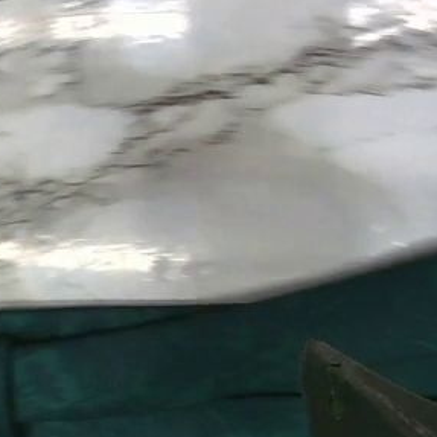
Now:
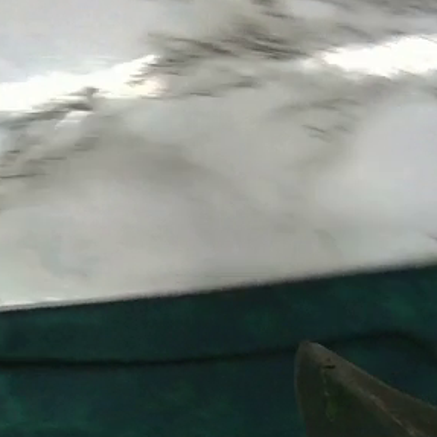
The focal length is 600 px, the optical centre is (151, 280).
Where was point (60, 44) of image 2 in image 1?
[206, 20]
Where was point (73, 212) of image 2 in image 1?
[198, 211]
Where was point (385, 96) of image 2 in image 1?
out of view
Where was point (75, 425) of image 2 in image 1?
[176, 436]
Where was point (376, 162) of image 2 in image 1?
out of view
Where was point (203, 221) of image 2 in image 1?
[346, 233]
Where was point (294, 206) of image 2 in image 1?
out of view
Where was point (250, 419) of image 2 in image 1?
out of view
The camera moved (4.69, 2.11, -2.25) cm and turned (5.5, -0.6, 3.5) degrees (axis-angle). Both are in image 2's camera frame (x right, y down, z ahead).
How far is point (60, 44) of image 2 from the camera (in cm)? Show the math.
In image 1: (206, 20)
Lens distortion: small
Corrected for the turn = (206, 20) rotated by (-5.5, 0.6, -3.5) degrees = (197, 83)
Disparity in x = 197 - 60 = 137 px
Pixels from centre = 197 - 151 = 46 px
Depth = (focal length * move right - pixels from centre * move ahead) / disparity = (600 * 4.69 - 46 * (-2.25)) / 137 = (2814 - (-103.5)) / 137 = 2917.5 / 137 = 21.3 cm
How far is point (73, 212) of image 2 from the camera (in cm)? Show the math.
In image 1: (198, 211)
Lens distortion: small
Corrected for the turn = (198, 211) rotated by (-5.5, 0.6, -3.5) degrees = (201, 266)
Disparity in x = 201 - 73 = 128 px
Pixels from centre = 201 - 151 = 50 px
Depth = (focal length * move right - pixels from centre * move ahead) / disparity = (600 * 4.69 - 50 * (-2.25)) / 128 = (2814 - (-112.5)) / 128 = 2926.5 / 128 = 22.9 cm
